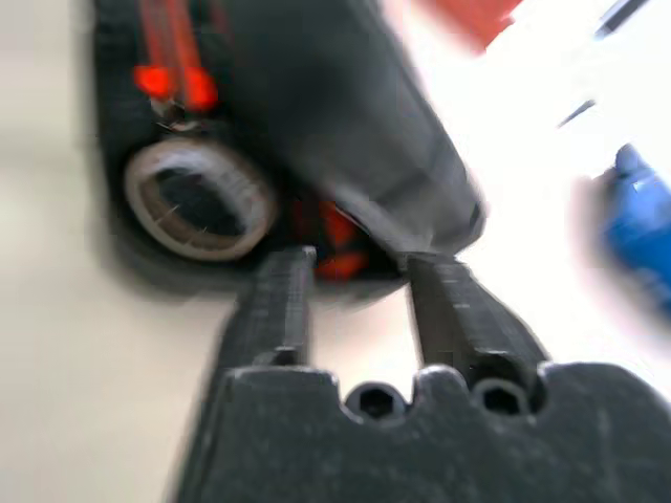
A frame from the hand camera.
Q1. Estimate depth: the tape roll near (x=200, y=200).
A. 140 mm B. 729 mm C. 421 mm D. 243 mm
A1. A

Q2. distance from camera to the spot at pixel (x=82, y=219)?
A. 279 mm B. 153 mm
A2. B

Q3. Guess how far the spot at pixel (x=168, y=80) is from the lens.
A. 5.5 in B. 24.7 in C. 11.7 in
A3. A

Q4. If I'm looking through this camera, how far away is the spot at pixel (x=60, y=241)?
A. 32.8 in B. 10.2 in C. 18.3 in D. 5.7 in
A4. D

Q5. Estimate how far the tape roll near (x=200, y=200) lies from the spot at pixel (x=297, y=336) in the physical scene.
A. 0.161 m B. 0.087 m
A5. B

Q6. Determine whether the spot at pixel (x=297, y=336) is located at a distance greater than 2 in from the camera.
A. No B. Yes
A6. B

